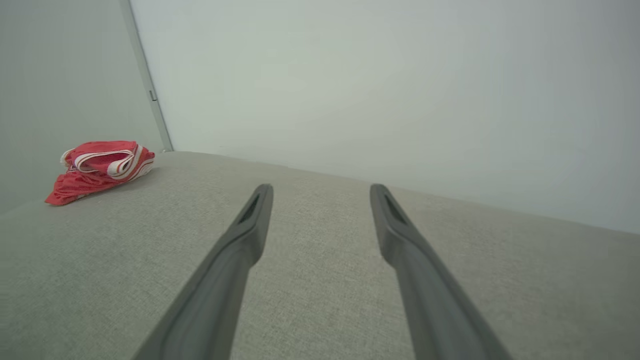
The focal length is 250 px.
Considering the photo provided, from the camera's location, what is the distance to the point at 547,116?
449 mm

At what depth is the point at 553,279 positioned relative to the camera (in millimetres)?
242

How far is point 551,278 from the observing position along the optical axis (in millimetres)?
244

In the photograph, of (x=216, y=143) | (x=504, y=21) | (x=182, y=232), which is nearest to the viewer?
(x=182, y=232)

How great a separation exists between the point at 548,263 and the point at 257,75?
27.81 inches

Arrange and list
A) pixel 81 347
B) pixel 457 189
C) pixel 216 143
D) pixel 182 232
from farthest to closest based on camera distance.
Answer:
pixel 216 143, pixel 457 189, pixel 182 232, pixel 81 347

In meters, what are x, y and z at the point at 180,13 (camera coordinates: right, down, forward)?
(-0.407, -0.480, 0.700)

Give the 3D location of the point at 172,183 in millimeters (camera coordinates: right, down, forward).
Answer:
(-271, 13, 447)

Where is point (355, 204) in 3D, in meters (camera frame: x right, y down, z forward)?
(0.057, 0.043, 0.374)

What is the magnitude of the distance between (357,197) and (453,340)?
0.343 meters

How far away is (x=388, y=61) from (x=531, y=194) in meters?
0.423

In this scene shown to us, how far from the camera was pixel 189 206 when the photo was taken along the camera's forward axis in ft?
1.222

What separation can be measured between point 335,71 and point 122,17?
0.736m

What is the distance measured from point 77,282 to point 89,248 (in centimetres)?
5.7

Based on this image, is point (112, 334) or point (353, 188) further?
point (353, 188)

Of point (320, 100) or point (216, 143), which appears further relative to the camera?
point (216, 143)

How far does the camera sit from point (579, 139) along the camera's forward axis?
0.441 meters

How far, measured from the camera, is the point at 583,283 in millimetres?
236

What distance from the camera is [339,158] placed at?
0.671m

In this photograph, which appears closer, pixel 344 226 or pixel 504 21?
pixel 344 226

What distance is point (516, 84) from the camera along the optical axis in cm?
45.1

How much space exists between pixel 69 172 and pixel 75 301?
0.286 metres

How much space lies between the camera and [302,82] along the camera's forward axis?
0.629 m
